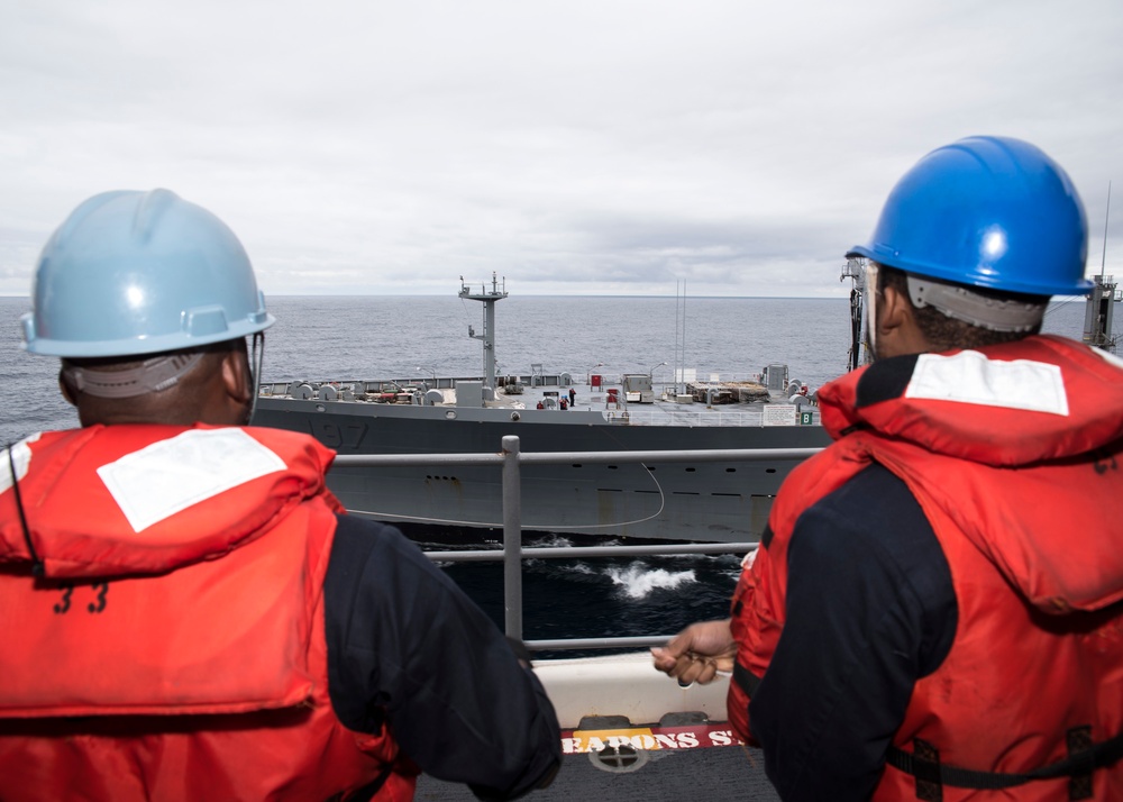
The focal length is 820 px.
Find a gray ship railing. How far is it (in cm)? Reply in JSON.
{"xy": [563, 553], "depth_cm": 321.0}
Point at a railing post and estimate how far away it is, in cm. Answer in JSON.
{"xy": [512, 538], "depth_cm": 298.4}
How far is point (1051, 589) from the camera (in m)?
1.464
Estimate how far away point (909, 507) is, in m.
1.557
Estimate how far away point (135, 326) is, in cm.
161.4
